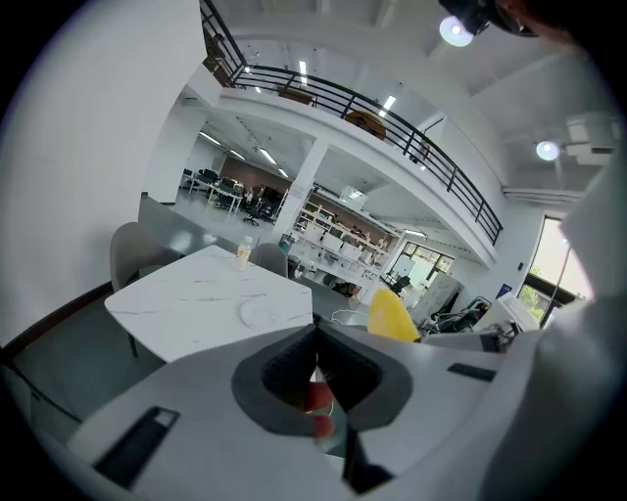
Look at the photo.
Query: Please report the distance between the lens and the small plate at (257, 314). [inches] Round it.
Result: 21 in.
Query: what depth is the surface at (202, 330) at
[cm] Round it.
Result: 35 cm.
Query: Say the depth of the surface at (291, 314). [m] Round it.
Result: 0.63 m.
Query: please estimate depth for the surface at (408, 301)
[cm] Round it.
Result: 495 cm.
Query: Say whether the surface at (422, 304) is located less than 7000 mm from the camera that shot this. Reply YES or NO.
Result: YES.
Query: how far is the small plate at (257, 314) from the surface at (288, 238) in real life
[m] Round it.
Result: 2.01 m.
